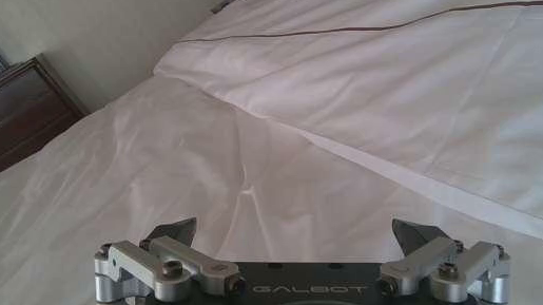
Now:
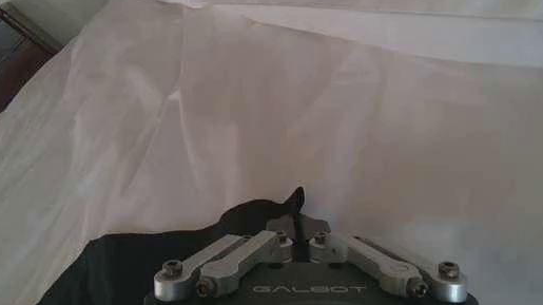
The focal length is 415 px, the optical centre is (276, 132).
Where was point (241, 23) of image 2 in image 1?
[299, 141]
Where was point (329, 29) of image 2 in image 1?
[382, 171]
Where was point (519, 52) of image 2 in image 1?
[510, 222]
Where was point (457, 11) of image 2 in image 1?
[477, 191]
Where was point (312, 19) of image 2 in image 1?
[370, 161]
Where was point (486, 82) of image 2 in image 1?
[489, 234]
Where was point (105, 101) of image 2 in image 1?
[166, 178]
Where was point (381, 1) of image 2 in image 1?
[427, 169]
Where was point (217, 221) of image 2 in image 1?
hidden
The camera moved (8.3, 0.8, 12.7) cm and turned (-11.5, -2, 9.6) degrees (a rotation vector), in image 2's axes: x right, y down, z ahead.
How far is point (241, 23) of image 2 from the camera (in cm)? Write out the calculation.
Same point in image 1: (299, 141)
Lens distortion: small
Corrected for the turn = (299, 141) rotated by (11.5, 2, -9.6) degrees = (308, 52)
Disparity in x = 308 - 241 = 67 px
Pixels from centre = 308 - 276 = 32 px
Depth = (focal length · move right - pixels from centre · move ahead) / disparity = (415 · 8.3 - 32 · 12.7) / 67 = (3444.5 - 406.4) / 67 = 3038.1 / 67 = 45.3 cm
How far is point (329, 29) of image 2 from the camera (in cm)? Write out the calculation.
Same point in image 1: (382, 171)
Lens distortion: small
Corrected for the turn = (382, 171) rotated by (11.5, 2, -9.6) degrees = (396, 68)
Disparity in x = 396 - 329 = 67 px
Pixels from centre = 396 - 276 = 120 px
Depth = (focal length · move right - pixels from centre · move ahead) / disparity = (415 · 8.3 - 120 · 12.7) / 67 = (3444.5 - 1524) / 67 = 1920.5 / 67 = 28.7 cm
